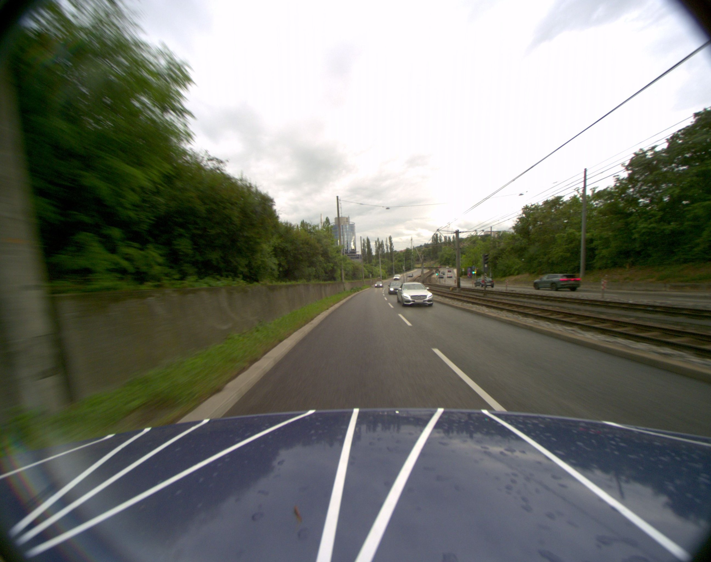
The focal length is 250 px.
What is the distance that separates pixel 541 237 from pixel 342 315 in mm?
34794

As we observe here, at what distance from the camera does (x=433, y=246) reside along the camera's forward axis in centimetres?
2673

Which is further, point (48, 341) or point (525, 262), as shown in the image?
point (525, 262)

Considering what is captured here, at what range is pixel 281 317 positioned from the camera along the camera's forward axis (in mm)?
9614

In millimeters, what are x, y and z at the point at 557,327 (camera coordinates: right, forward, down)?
(6443, 8006, 1409)

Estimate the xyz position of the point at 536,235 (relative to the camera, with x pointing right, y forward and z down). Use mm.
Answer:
(28748, 39849, -7734)

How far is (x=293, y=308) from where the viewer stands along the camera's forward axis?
11286mm

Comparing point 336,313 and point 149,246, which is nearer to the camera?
point 149,246

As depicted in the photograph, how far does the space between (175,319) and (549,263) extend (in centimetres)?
4164

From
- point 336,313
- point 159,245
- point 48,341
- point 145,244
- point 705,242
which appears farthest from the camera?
point 705,242

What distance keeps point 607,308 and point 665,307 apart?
2.18 meters

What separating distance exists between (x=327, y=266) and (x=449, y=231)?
13.0 meters

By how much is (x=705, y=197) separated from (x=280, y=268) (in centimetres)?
2955

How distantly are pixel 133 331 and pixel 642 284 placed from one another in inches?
1194

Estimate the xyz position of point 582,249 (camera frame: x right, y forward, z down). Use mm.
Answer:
(24736, 27356, -3803)

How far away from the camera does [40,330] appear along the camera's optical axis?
8.60 feet

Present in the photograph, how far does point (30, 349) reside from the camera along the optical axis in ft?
8.07

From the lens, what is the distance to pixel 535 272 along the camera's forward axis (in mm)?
38130

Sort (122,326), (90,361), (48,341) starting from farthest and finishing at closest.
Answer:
1. (122,326)
2. (90,361)
3. (48,341)

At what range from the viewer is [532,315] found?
9627 mm

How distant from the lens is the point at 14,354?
233 centimetres

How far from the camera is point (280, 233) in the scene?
14.7m

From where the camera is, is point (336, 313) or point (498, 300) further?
point (498, 300)
